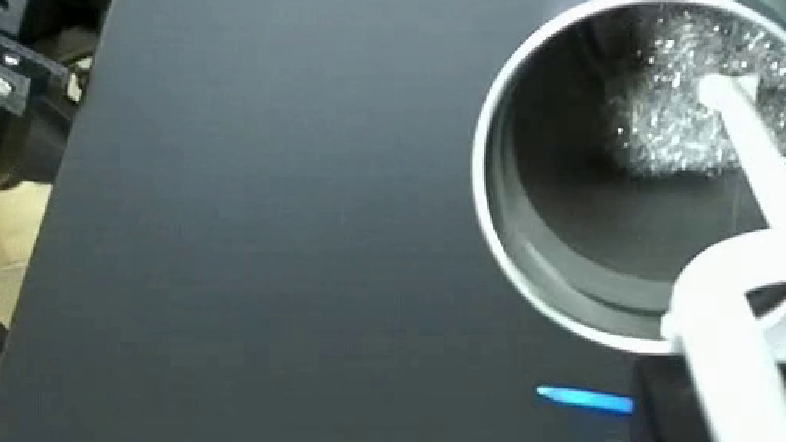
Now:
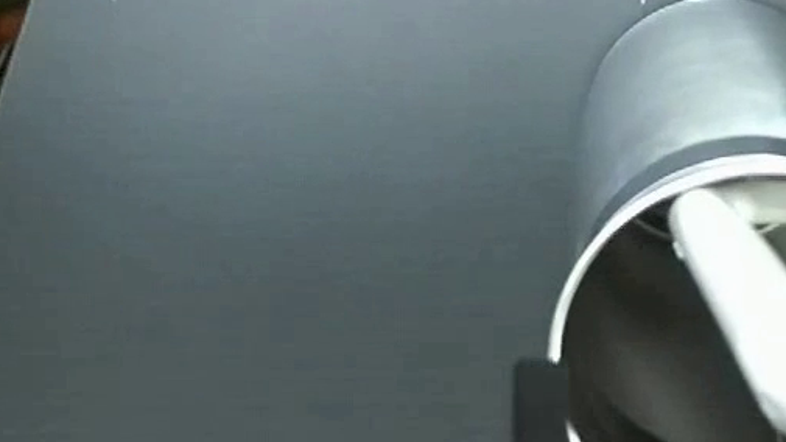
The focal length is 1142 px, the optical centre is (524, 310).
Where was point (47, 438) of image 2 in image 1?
[156, 330]
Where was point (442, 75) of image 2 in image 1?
out of view
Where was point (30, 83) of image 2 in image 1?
out of view
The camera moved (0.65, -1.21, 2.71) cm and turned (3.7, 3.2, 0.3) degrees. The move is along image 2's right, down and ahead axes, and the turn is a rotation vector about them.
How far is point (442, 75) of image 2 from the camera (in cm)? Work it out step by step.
In image 1: out of view, so can't triangulate
Estimated depth ≈ 44.4 cm
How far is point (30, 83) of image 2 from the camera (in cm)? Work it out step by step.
In image 1: out of view, so can't triangulate
Estimated depth ≈ 46.5 cm
